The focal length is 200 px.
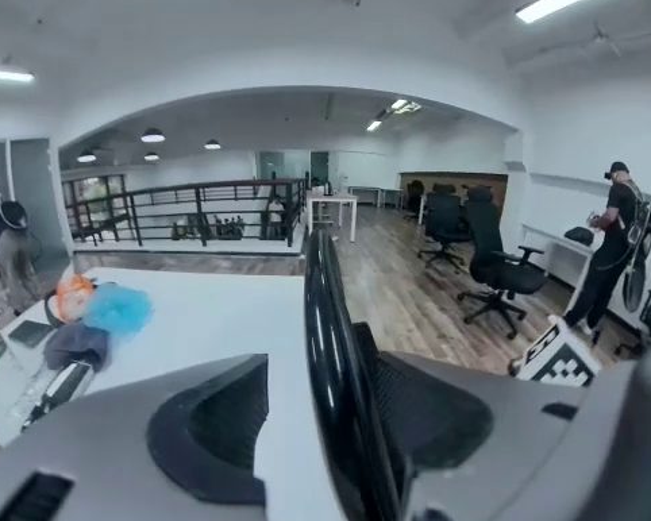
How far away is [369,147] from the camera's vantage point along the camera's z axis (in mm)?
5094

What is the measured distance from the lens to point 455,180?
424.7 cm

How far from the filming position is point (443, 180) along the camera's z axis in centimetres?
470.0

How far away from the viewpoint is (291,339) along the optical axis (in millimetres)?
364

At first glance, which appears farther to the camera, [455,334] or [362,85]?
[362,85]

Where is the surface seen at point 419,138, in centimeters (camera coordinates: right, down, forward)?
(270.2, -347.8, 501.5)

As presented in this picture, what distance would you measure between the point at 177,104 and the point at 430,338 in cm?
409.8

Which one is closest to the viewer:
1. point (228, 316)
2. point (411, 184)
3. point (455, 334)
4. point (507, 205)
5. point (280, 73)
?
point (228, 316)

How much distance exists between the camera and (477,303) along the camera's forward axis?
1.774 meters

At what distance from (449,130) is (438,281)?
4.458 meters

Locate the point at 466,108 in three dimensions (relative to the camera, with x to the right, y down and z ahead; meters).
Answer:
(1.980, -2.096, 2.103)

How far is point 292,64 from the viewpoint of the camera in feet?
6.168

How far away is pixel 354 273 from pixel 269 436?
7.237 ft

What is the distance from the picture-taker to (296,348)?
1.126ft

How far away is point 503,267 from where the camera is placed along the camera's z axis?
1.422m

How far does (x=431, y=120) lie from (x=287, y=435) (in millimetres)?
6864

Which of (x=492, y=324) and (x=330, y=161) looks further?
(x=330, y=161)
